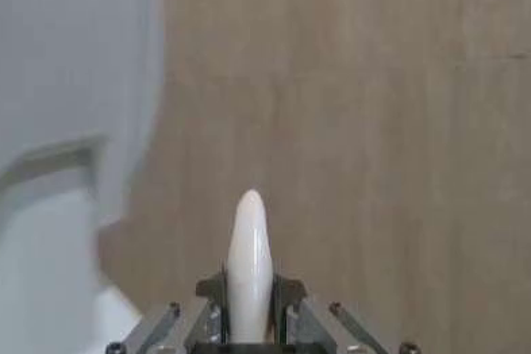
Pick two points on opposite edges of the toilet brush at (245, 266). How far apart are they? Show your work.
Real size ≈ 2.2 cm
Opposite edges: (224, 268), (272, 265)
Apparent size = √((272 − 224)² + (268 − 265)²) = 48 px
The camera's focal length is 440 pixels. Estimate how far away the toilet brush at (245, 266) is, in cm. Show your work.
Distance from the camera = focal length × real size ÷ apparent size = 440 × 2.2 ÷ 48 = 20.2 cm
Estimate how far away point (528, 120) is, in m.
0.385
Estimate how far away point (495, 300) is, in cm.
40.9
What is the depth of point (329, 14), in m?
0.457
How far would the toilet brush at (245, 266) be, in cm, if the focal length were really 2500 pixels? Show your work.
Distance from the camera = focal length × real size ÷ apparent size = 2500 × 2.2 ÷ 48 = 114.6 cm
